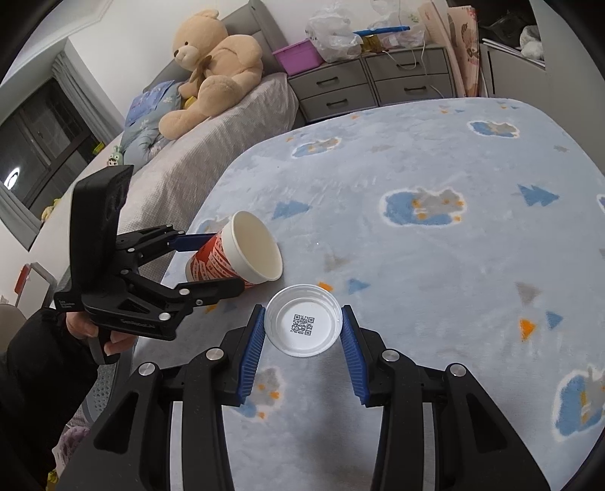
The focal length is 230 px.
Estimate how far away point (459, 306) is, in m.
0.136
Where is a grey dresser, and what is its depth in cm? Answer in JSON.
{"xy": [377, 79], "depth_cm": 96.0}
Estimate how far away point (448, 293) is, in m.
0.146
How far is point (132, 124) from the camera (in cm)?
119.6
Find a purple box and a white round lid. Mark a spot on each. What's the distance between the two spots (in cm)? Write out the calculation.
Purple box: pixel (301, 57), depth ≈ 95.7 cm
White round lid: pixel (303, 316), depth ≈ 12.6 cm
Difference in the image plane ≈ 113.4 cm
Depth difference = 95.7 − 12.6 = 83.1 cm
Total distance = √(difference in the image plane² + depth difference²) = √(113.4² + 83.1²) = 140.6 cm
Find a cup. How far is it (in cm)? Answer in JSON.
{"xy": [244, 249], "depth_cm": 18.9}
